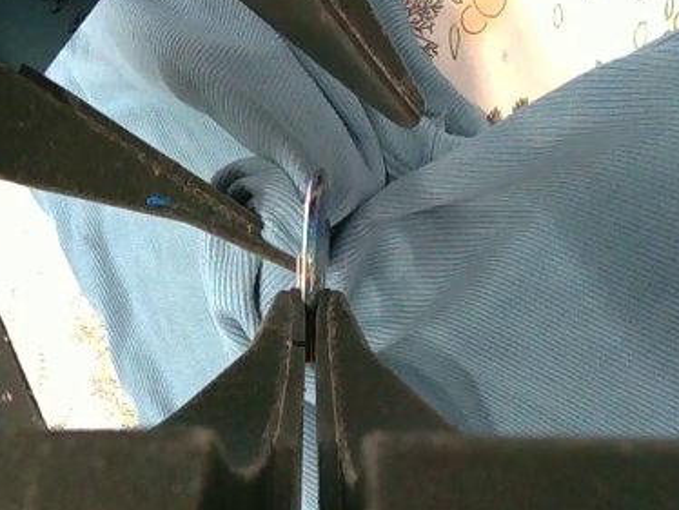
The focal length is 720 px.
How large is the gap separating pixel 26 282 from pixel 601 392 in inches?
11.78

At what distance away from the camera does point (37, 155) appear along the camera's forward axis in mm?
113

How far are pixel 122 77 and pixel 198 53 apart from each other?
7.8 cm

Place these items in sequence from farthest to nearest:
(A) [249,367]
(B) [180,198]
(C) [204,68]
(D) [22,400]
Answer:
(D) [22,400] → (C) [204,68] → (B) [180,198] → (A) [249,367]

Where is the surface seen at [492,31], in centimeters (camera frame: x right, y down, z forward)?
(4.2, -6.2, 19.5)

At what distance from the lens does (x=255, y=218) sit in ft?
0.501

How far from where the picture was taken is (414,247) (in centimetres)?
20.2

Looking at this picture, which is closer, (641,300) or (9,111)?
(9,111)

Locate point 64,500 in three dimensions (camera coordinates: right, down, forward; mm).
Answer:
(-12, 11, 32)

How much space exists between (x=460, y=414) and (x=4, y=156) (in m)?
0.153

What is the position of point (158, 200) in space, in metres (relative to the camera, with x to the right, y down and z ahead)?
(-0.034, -0.010, 0.133)

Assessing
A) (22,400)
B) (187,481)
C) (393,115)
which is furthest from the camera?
(22,400)

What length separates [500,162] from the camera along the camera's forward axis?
0.592ft

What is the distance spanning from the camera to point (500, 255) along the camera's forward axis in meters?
0.203

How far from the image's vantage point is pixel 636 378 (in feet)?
0.622

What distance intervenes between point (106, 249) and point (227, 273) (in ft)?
0.531

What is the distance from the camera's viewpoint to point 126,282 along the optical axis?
315mm

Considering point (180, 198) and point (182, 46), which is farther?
point (182, 46)

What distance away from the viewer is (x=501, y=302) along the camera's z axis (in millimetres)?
207

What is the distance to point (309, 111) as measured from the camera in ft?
0.618

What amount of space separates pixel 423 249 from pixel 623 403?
0.219 feet

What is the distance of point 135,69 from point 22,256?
179 mm

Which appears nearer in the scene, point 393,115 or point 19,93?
point 19,93
